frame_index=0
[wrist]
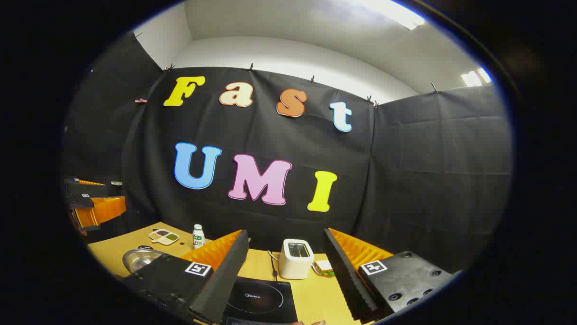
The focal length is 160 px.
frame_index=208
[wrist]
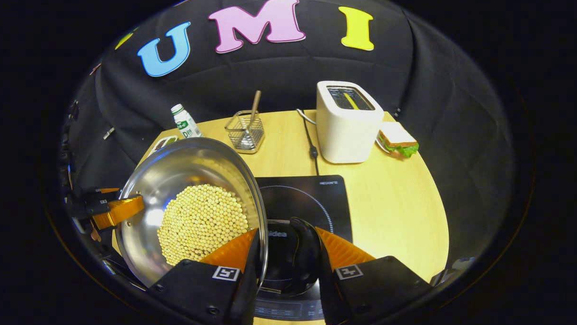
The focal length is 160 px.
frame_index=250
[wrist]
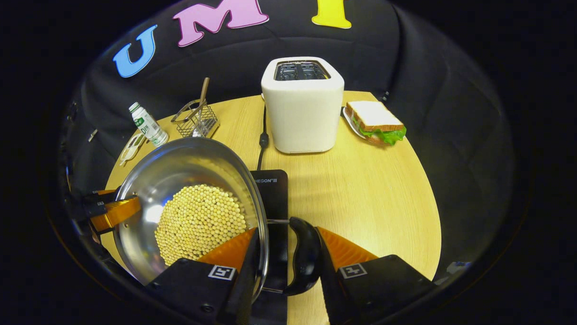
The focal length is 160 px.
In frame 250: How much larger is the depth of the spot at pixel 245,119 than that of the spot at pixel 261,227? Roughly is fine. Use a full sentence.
The difference in camera distance, the spot at pixel 245,119 minus the spot at pixel 261,227, is 30 cm.

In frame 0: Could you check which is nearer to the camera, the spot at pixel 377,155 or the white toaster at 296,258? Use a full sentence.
Between the spot at pixel 377,155 and the white toaster at 296,258, the one more in the foreground is the white toaster at 296,258.

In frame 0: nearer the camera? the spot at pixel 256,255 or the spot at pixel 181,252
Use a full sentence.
Comparing the spot at pixel 256,255 and the spot at pixel 181,252, the smaller distance from the camera belongs to the spot at pixel 181,252.

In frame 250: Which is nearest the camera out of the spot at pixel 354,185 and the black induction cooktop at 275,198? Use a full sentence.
Measured from the camera, the closer of the spot at pixel 354,185 and the black induction cooktop at 275,198 is the black induction cooktop at 275,198.

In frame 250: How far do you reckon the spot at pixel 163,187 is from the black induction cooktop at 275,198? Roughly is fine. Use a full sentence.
The spot at pixel 163,187 and the black induction cooktop at 275,198 are 20 cm apart.

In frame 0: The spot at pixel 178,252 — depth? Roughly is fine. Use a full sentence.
In camera coordinates, the spot at pixel 178,252 has a depth of 49 cm.

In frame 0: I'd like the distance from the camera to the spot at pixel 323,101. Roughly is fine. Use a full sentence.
The z-distance from the camera to the spot at pixel 323,101 is 114 cm.

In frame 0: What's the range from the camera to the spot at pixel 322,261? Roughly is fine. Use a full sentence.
Relative to the camera, the spot at pixel 322,261 sits at a depth of 61 cm.

